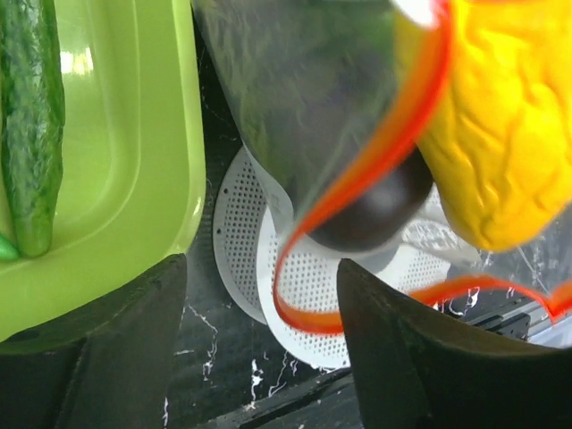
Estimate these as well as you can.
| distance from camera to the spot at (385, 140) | 0.099m |
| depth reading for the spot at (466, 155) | 0.121m |
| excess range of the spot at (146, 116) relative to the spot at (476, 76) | 0.091m |
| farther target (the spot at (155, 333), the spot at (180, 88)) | The spot at (180, 88) |
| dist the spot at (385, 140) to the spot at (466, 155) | 0.037m |
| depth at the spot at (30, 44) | 0.174m |
